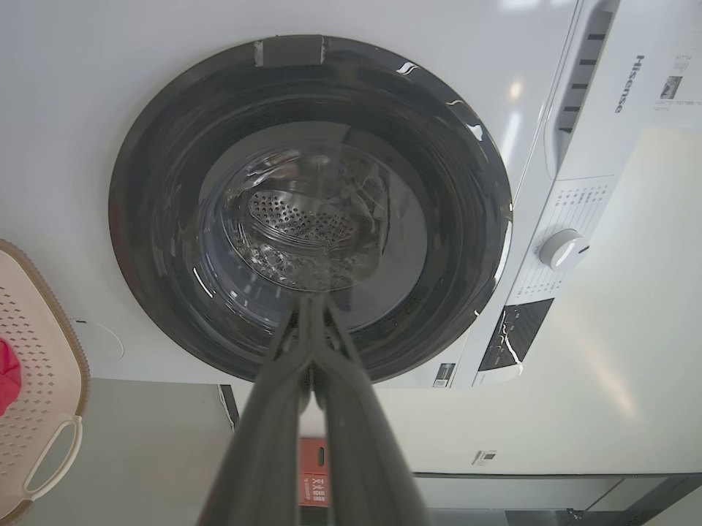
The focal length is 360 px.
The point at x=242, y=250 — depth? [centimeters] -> Around 52.1 centimeters
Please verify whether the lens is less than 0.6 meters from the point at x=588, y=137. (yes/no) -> Yes
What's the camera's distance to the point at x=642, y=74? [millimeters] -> Around 387 millimeters
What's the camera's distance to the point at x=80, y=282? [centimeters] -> Around 51.5 centimeters
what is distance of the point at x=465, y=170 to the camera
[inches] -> Around 15.7 inches
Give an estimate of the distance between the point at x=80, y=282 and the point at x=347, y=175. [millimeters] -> Around 437 millimeters
